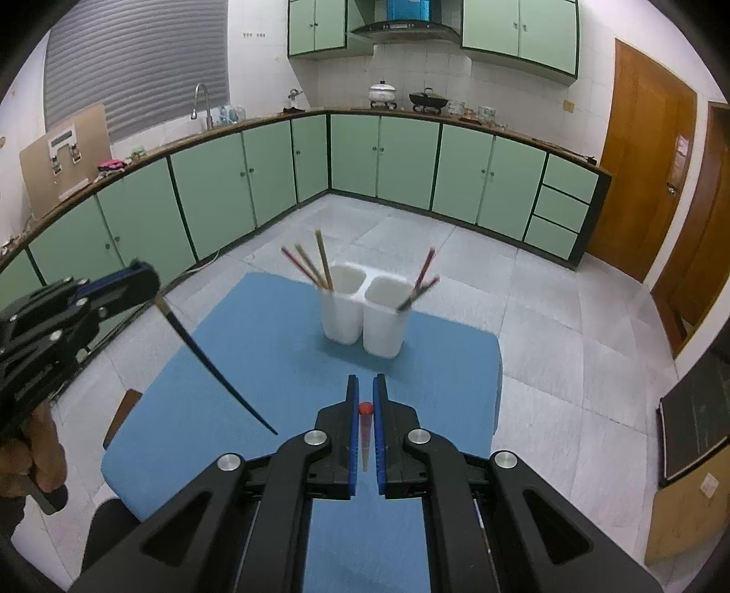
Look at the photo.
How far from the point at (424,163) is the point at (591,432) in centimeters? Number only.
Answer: 193
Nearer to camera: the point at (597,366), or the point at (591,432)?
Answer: point at (591,432)
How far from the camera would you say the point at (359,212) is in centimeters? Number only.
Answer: 208
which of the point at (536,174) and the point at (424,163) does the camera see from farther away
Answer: point at (424,163)
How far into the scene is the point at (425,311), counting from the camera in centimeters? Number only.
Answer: 130
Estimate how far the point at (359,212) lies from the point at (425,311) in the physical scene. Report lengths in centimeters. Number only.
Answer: 114
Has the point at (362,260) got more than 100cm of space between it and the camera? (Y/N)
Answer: Y.
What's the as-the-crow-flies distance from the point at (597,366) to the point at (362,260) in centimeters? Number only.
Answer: 144
